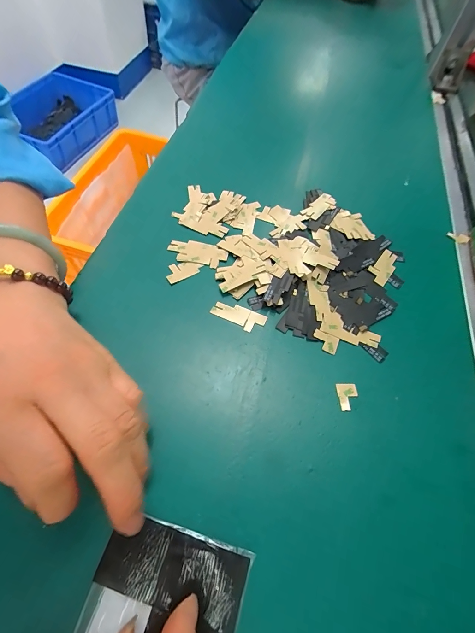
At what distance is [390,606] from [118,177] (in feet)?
3.584

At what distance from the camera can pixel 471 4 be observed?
36.7cm

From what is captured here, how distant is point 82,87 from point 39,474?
6.453 feet

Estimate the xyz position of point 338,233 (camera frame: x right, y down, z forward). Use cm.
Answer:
(9.1, -7.4, 27.8)

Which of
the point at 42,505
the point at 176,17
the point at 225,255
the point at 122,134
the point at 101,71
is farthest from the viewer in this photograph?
the point at 101,71

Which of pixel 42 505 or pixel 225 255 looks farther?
pixel 225 255

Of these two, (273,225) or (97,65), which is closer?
(273,225)

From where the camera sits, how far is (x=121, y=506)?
0.443ft

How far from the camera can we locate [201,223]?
27.6 centimetres

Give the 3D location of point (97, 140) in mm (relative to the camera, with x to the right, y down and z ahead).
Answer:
(-683, -863, 1514)

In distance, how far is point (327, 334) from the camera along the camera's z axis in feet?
0.737

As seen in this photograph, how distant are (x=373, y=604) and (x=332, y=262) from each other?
422 millimetres

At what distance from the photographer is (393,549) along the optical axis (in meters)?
0.395

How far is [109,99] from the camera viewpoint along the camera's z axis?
1.524 metres

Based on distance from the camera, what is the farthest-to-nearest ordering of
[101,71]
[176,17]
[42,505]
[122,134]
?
[101,71] → [122,134] → [176,17] → [42,505]

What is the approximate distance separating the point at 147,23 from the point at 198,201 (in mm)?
2195

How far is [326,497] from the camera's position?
0.443 m

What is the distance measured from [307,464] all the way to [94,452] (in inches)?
16.27

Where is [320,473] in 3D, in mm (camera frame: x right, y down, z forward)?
(122, 231, 455)

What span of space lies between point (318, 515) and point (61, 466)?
428 mm

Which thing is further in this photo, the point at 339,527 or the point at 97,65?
the point at 97,65

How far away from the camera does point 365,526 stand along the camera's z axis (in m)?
0.413

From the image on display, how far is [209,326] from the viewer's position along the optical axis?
0.419 meters
